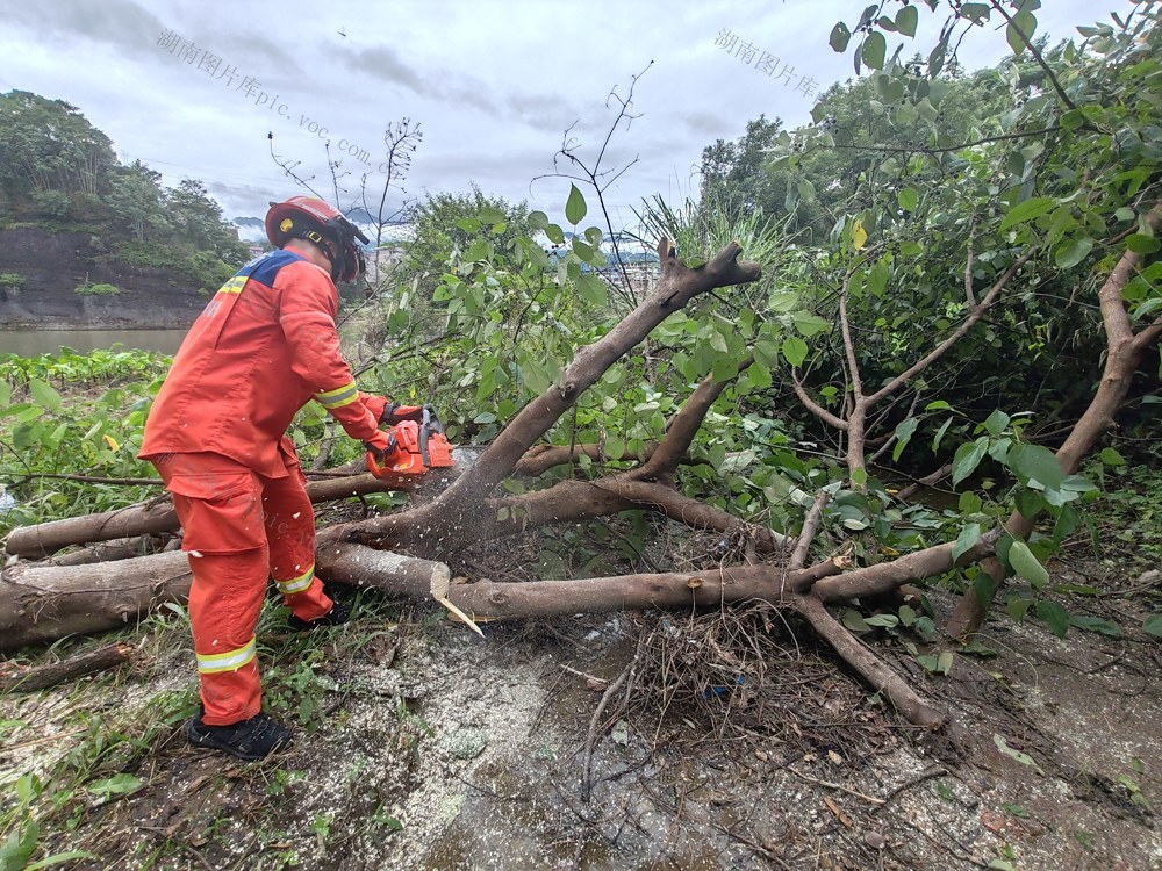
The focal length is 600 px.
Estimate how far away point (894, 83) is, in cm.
172.4
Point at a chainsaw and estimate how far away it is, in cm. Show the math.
Location: (413, 448)
Endpoints: (367, 469), (444, 434)
Apparent size = √((444 - 367)² + (469 - 434)²) = 85 px
Physical size ≈ 25.7 cm
Distance = focal length × physical size / apparent size = 600 × 25.7 / 85 = 181.4 cm
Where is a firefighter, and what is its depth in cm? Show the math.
Location: (256, 456)
Endpoints: (219, 744), (293, 196)
Apparent size = √((293 - 219)² + (744 - 196)²) = 553 px
Physical size ≈ 148.9 cm
Distance = focal length × physical size / apparent size = 600 × 148.9 / 553 = 161.6 cm
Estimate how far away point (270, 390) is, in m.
1.68
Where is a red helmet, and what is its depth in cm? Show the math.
Location: (317, 231)
Endpoints: (271, 203), (364, 264)
Apparent size = √((364 - 271)² + (264 - 203)²) = 111 px
Physical size ≈ 34.8 cm
Distance = focal length × physical size / apparent size = 600 × 34.8 / 111 = 188.1 cm
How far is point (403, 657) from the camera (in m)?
1.80
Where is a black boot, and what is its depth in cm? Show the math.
Location: (239, 735)
Endpoints: (186, 732), (289, 740)
Apparent size = √((289 - 186)² + (740 - 732)²) = 103 px
Physical size ≈ 25.8 cm
Distance = focal length × physical size / apparent size = 600 × 25.8 / 103 = 150.3 cm
